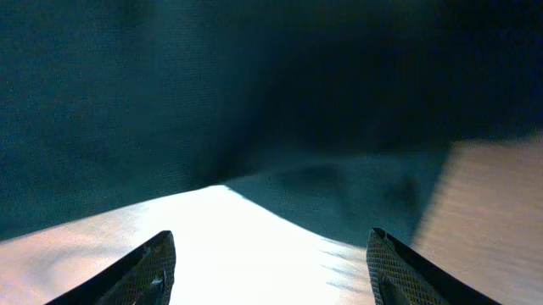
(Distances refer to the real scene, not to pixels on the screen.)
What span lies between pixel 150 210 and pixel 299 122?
10.7 centimetres

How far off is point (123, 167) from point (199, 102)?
65 millimetres

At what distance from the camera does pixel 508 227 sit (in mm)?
138

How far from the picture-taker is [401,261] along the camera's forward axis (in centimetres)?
7.1

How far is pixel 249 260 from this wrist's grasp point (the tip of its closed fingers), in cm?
8.0

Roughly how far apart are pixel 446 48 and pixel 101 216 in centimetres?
21.4

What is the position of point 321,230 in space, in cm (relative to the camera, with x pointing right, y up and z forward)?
(3.0, -4.4, 15.4)

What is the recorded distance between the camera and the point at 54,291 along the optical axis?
20.2cm

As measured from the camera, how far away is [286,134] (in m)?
0.143

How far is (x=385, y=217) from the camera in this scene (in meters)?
0.146

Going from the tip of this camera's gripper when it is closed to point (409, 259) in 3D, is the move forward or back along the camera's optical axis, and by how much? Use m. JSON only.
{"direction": "back", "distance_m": 0.025}

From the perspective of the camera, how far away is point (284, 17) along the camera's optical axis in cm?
12.8

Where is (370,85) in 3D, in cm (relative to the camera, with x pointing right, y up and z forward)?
(4.8, 3.1, 13.0)

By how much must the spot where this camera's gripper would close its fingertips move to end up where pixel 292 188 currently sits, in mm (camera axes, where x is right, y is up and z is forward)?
(13, 15, 56)

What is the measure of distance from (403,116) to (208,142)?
0.330 feet

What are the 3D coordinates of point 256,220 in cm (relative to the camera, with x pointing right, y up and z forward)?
(-0.7, -4.0, 15.9)

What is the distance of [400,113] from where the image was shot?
0.131m

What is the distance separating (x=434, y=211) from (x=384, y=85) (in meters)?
0.071

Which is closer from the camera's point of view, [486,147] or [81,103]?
[486,147]

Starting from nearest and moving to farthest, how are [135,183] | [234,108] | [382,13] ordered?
[382,13]
[234,108]
[135,183]

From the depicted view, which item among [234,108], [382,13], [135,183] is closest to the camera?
[382,13]

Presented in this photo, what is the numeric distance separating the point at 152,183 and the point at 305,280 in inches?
4.29

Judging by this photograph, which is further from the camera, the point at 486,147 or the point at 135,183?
the point at 135,183

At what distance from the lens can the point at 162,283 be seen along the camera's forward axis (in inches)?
3.35

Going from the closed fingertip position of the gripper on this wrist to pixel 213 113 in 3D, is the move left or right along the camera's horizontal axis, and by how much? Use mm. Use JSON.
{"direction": "left", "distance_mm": 29}

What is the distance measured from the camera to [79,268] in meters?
0.192
